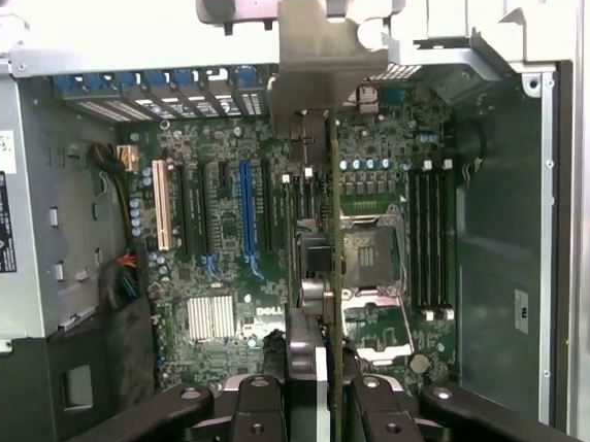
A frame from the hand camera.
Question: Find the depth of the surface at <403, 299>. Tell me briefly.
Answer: From where the picture was taken, the surface at <403, 299> is about 41.0 cm away.

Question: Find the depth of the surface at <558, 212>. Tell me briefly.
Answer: From where the picture was taken, the surface at <558, 212> is about 25.9 cm away.

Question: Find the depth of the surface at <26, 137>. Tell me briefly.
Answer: From where the picture was taken, the surface at <26, 137> is about 24.8 cm away.

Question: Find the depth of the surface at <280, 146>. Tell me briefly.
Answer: From where the picture was taken, the surface at <280, 146> is about 39.6 cm away.

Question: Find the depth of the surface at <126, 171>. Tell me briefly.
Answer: From where the picture was taken, the surface at <126, 171> is about 38.9 cm away.

